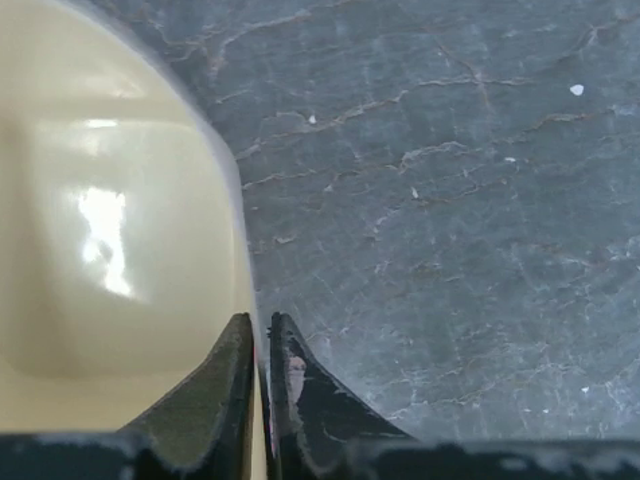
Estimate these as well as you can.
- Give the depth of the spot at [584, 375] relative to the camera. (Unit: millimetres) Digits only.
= 360
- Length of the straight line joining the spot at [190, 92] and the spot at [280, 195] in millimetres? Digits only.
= 91
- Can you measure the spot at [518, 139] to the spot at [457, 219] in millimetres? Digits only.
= 59
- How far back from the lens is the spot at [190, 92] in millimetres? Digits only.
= 379
